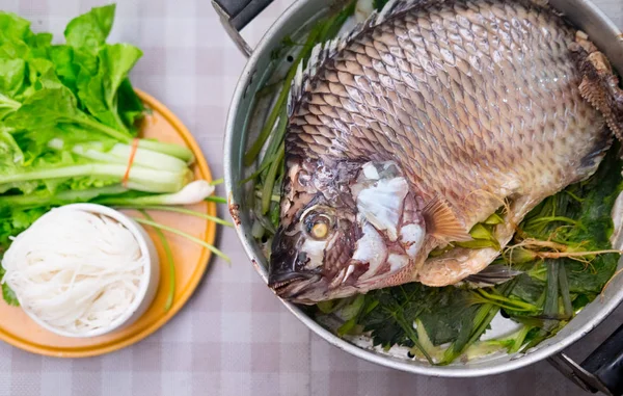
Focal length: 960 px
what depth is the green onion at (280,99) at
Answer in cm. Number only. 60.4
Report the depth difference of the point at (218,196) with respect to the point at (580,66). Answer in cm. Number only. 11.9
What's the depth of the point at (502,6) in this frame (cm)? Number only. 55.8
